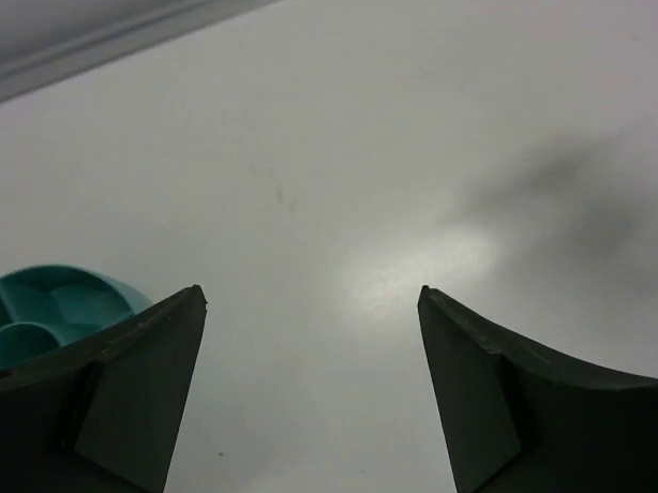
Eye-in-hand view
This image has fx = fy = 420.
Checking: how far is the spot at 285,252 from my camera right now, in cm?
Looks like 41.8 cm.
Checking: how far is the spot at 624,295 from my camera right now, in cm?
43.4 cm from the camera.
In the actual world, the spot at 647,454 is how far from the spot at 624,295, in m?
I'd say 0.471 m.
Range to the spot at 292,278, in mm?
413 mm from the camera.
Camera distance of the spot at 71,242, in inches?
Somewhere near 15.9 in.
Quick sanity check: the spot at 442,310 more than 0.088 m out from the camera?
yes
